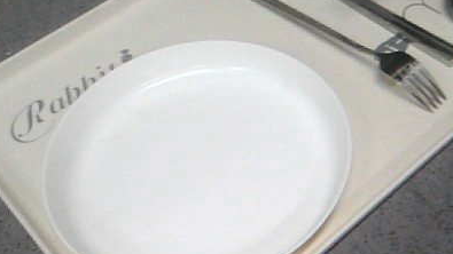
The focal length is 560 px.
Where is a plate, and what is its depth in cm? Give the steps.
Position in the image: (198, 164)
Opposite edges: (45, 165), (349, 165)
Span in the image = 349 - 45 = 304 px
Physical span ≈ 18.3 cm
Distance = focal length · physical span / span in the image = 560 · 18.3 / 304 = 33.7 cm
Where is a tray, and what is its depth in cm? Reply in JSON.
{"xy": [5, 112], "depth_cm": 39.0}
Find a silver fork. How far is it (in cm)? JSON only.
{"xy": [397, 64], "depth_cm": 37.0}
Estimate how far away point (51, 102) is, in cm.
39.2
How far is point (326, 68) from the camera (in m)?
0.393
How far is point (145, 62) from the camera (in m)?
0.383
